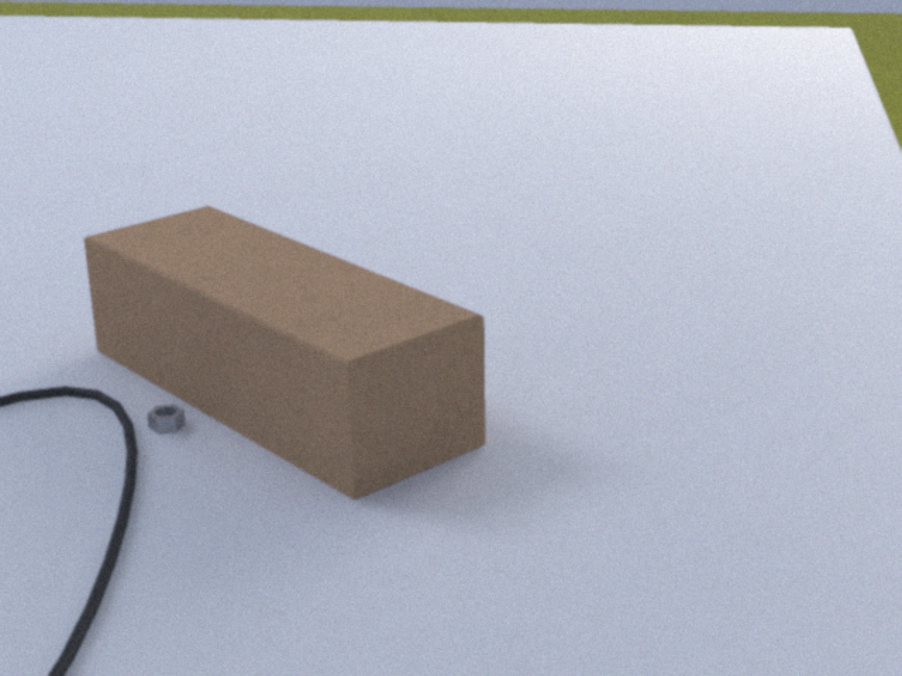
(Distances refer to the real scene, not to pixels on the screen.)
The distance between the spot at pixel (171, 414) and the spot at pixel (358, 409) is 82 mm.
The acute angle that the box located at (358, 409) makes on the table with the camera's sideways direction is 49 degrees.
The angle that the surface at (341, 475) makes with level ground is 90 degrees.
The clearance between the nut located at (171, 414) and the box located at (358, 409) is 8 mm.
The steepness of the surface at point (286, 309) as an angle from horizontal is 0 degrees.
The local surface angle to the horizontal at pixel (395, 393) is 90 degrees.
